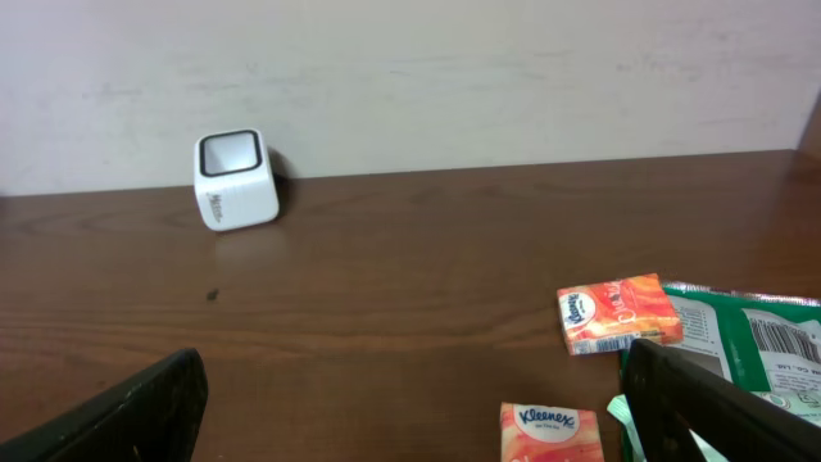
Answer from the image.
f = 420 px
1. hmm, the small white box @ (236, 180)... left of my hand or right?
left
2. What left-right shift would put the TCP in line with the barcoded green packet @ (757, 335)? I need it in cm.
right: 25
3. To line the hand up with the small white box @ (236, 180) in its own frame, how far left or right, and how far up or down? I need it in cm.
left: 20 and down: 8
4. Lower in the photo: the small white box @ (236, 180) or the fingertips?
the fingertips
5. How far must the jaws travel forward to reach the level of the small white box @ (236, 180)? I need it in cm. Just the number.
39
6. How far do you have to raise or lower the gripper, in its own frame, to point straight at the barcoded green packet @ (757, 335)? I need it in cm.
down: 12
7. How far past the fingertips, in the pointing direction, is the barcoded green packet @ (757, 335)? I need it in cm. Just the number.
16
